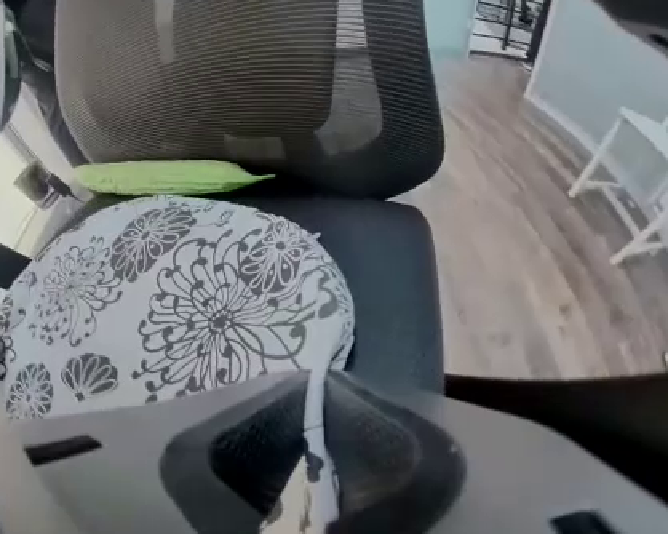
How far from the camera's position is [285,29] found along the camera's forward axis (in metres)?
0.13

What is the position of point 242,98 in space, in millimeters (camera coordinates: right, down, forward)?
(-83, -155, 183)

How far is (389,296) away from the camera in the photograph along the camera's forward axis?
0.16 metres

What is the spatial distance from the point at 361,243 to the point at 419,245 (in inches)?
1.80

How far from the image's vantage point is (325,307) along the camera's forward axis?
0.455 ft

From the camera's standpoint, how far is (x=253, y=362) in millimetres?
133

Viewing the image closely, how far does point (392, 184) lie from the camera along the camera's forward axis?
0.748 ft

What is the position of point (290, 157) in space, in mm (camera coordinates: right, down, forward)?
(-44, -111, 228)

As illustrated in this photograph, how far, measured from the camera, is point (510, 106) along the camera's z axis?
114.2 centimetres

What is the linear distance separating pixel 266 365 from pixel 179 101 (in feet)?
0.86

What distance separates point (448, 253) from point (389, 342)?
627 millimetres

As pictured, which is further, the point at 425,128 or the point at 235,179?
the point at 235,179

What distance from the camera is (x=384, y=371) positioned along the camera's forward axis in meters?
0.14

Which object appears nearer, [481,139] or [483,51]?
[481,139]

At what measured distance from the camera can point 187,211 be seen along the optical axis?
188 mm

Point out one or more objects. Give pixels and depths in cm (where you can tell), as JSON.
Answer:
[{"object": "cushion", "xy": [178, 301], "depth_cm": 15.5}, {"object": "backrest", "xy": [234, 5]}]

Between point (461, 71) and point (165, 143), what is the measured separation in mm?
2178

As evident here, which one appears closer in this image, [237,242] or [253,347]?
[253,347]
